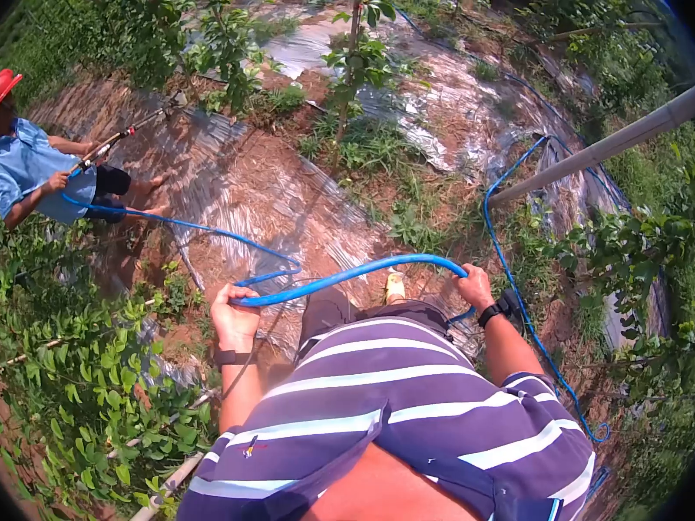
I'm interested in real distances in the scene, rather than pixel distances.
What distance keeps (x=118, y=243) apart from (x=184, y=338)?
0.895 m

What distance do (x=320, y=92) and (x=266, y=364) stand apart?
66.68 inches

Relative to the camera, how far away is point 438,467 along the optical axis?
141mm

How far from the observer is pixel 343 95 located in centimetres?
87.0

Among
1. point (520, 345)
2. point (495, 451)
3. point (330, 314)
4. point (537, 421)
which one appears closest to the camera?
point (495, 451)

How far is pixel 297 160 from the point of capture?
1460mm

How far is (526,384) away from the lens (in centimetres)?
27.6

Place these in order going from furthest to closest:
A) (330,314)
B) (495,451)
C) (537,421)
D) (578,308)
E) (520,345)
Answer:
1. (578,308)
2. (330,314)
3. (520,345)
4. (537,421)
5. (495,451)

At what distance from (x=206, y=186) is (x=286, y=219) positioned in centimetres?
56.7

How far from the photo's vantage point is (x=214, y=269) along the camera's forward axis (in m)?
1.373

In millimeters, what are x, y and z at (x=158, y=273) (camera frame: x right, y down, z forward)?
(-1220, 94, 1418)

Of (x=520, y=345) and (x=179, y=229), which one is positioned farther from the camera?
(x=179, y=229)

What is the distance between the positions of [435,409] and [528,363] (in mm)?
297

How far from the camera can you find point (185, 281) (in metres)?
1.357

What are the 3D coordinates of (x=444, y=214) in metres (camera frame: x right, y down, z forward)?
(0.542, -0.255, 1.415)

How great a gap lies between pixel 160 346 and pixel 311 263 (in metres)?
0.885

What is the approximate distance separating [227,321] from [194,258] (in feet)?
3.784

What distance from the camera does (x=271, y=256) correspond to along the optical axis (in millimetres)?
1382

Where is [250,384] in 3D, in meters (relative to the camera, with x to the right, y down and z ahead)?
(-0.173, 0.225, 0.425)

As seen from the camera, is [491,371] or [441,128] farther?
[441,128]

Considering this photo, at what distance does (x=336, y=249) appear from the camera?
140.3 centimetres

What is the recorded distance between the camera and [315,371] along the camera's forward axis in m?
0.316
